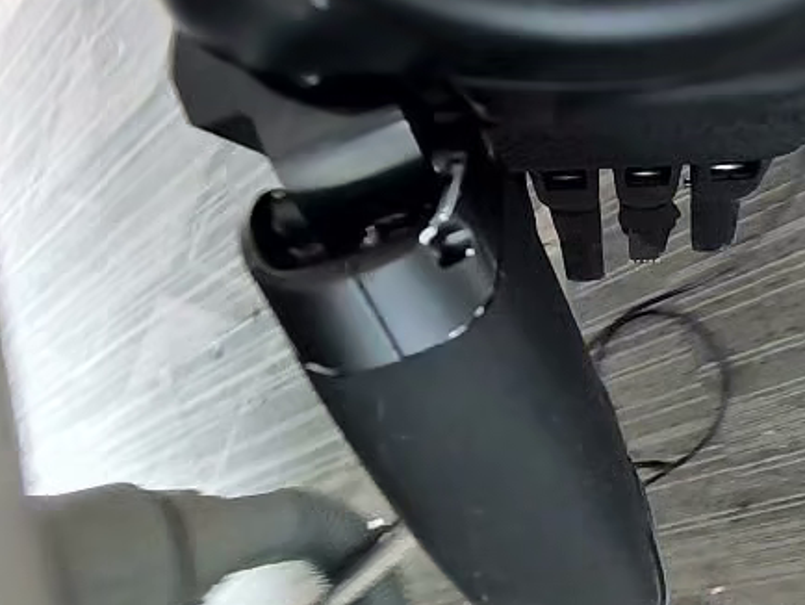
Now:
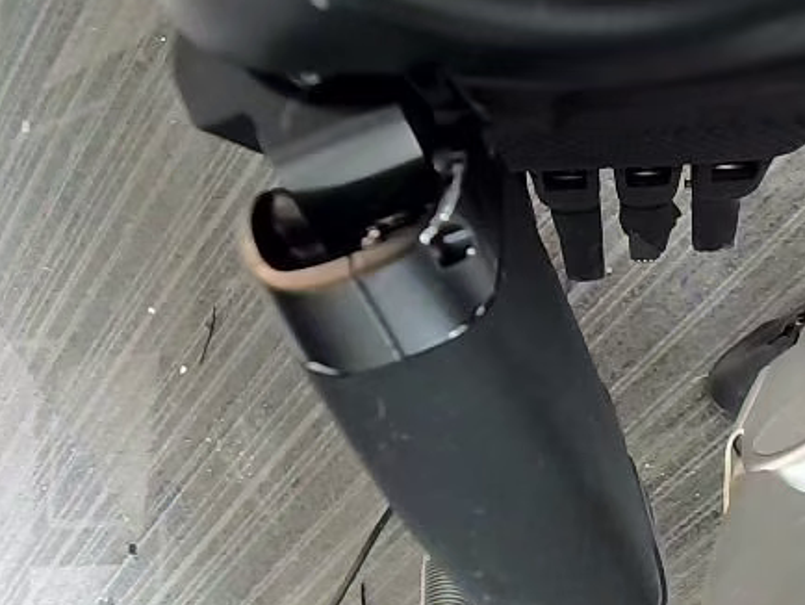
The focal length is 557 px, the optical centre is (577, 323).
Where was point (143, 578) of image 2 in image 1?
[249, 340]
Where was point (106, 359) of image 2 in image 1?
hidden
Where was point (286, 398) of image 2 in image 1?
hidden
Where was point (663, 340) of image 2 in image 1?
out of view
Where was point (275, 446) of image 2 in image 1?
hidden
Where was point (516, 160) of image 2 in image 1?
on the gripper
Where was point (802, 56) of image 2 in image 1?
on the gripper
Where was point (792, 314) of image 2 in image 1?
out of view
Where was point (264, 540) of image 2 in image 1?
hidden
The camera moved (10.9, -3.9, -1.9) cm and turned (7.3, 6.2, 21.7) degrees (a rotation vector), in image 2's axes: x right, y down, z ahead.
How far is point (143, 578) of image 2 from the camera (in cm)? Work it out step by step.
Same point in image 1: (249, 340)
Lens distortion: small
Corrected for the turn = (249, 340) rotated by (-7.3, -6.2, -21.7) degrees = (200, 559)
Parallax in x = 200 - 143 = 57 px
Pixels from centre = 200 - 577 = -377 px
Depth = (focal length · move right - pixels from centre · move ahead) / parallax = (557 · 10.9 - (-377) · (-1.9)) / 57 = (6071.3 - 716.3) / 57 = 5355 / 57 = 93.9 cm
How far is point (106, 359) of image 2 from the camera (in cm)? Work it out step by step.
Same point in image 1: hidden, so can't triangulate
Depth ≈ 92.6 cm
